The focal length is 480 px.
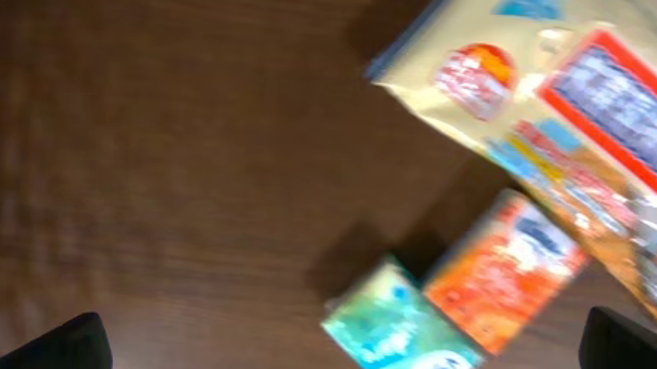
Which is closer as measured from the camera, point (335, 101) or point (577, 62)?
point (577, 62)

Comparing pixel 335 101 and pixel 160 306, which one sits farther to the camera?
pixel 160 306

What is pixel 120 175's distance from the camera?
302 millimetres

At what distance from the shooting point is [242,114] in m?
0.289

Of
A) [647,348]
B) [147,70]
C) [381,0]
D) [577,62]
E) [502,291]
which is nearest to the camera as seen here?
[647,348]

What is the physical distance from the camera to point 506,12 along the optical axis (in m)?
0.231

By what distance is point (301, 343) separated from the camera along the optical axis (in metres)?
0.297

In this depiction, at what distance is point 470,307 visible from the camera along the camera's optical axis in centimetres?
25.4

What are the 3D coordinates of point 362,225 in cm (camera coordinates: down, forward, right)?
(2.4, 28.6, 2.0)

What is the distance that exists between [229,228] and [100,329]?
0.657 feet

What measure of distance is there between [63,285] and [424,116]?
24.8 cm

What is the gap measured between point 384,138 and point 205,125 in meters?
0.108

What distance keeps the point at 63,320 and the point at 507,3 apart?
1.061ft

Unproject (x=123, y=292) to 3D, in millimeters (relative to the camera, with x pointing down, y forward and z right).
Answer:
(68, 308, -128)

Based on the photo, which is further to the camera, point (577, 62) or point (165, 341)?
point (165, 341)

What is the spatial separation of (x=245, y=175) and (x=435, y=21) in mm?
140

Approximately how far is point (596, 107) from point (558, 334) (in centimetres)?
13.3

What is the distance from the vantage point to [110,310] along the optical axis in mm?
310

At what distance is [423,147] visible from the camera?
27.7cm

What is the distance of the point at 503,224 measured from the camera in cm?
24.7

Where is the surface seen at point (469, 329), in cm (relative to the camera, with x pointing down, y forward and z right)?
(7.7, 25.6, 7.5)

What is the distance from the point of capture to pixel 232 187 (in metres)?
0.294

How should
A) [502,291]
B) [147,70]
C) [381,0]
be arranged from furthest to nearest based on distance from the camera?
[147,70] → [381,0] → [502,291]
